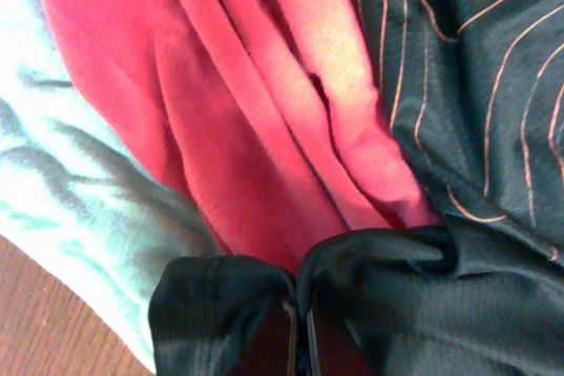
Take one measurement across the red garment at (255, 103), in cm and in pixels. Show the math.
True size ≈ 8.5 cm
Opposite edges: (133, 152), (367, 60)
Size in pixels = √((367 − 133)² + (152 − 60)²) = 251 px
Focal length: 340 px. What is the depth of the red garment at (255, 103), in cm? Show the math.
Depth = focal length × true size / size in pixels = 340 × 8.5 / 251 = 11.5 cm
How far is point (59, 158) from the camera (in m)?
0.129
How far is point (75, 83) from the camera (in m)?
0.120
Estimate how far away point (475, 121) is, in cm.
9.5
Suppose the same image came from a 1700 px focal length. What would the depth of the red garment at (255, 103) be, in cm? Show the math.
Depth = focal length × true size / size in pixels = 1700 × 8.5 / 251 = 57.6 cm
